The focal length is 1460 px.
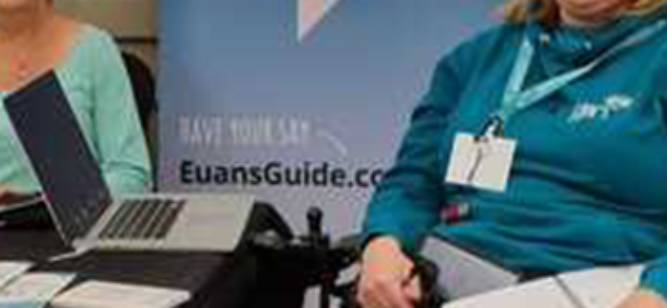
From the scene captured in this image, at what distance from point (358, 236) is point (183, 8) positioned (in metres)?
1.09

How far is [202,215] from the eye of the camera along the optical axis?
7.10ft

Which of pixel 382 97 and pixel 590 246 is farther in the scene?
pixel 382 97

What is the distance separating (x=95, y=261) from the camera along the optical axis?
6.26ft

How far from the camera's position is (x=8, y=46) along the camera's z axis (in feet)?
9.02

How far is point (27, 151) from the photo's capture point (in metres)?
1.91

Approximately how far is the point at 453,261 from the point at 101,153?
0.93 meters

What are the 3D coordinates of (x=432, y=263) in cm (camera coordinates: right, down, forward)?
(13, 15, 200)

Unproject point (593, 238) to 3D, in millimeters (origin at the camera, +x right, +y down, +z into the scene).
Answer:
(341, 111, 1938)

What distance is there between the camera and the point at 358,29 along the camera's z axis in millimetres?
3045

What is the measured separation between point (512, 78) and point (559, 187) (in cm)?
19

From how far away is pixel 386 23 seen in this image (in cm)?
303

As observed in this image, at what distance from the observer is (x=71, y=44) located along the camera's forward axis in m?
2.75

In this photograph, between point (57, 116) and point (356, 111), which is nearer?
point (57, 116)

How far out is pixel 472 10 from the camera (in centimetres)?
301

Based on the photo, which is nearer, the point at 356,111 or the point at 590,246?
the point at 590,246

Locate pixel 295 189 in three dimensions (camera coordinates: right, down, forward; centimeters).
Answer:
(-8, 7, 309)

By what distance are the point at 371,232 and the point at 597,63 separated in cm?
39

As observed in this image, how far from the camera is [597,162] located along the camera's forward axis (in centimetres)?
195

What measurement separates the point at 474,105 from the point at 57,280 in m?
0.67

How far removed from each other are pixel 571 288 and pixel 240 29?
1.45 m

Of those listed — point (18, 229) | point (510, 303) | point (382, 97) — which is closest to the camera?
point (510, 303)

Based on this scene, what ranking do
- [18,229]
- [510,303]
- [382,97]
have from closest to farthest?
[510,303], [18,229], [382,97]
